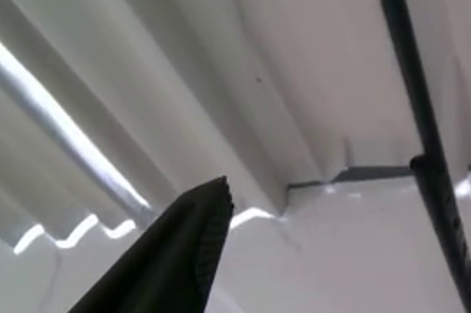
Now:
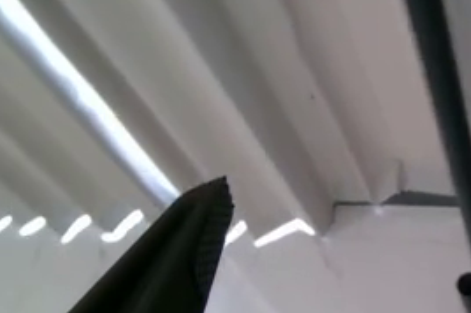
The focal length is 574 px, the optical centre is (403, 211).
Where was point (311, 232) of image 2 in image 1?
[269, 216]
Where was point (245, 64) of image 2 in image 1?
[194, 52]
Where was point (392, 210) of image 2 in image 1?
[343, 186]
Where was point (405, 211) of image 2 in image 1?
[354, 187]
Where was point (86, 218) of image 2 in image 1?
[39, 227]
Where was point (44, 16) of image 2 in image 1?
out of view
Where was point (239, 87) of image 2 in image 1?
[191, 74]
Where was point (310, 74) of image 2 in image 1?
[256, 59]
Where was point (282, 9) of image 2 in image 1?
out of view
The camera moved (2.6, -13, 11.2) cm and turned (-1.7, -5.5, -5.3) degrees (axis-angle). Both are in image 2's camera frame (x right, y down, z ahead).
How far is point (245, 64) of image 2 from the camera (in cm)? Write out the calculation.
Match in image 1: (194, 52)
Lens distortion: small
With the camera's turn undone = (194, 52) rotated by (1.7, 5.5, 5.3) degrees = (269, 22)
Parallax in y = 22 - 64 = -42 px
Pixels from centre = 22 - 211 = -189 px
Depth = (focal length * move down - pixels from centre * move ahead) / parallax = (574 * (-13) - (-189) * 11.2) / (-42) = (-7462 - (-2116.8)) / (-42) = -5345.2 / (-42) = 127.3 cm
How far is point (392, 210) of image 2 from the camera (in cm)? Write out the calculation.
Match in image 1: (343, 186)
Lens distortion: small
With the camera's turn undone = (343, 186) rotated by (1.7, 5.5, 5.3) degrees = (402, 166)
Parallax in y = 166 - 210 = -44 px
Pixels from centre = 166 - 211 = -45 px
Depth = (focal length * move down - pixels from centre * move ahead) / parallax = (574 * (-13) - (-45) * 11.2) / (-44) = (-7462 - (-504)) / (-44) = -6958 / (-44) = 158.1 cm
